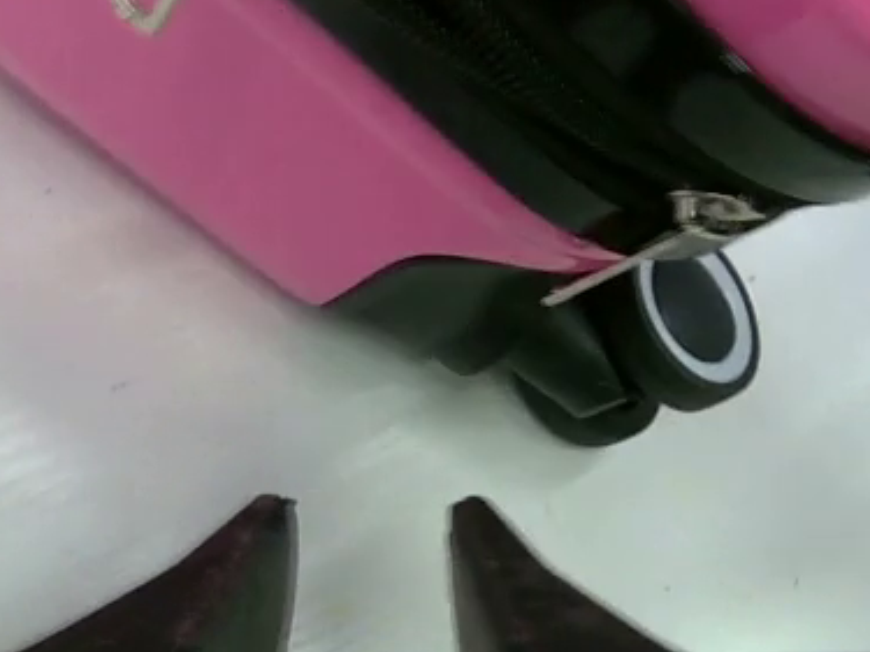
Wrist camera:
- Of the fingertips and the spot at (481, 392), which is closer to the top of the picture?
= the spot at (481, 392)
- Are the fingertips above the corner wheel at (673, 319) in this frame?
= no
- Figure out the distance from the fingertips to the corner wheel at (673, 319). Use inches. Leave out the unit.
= 4
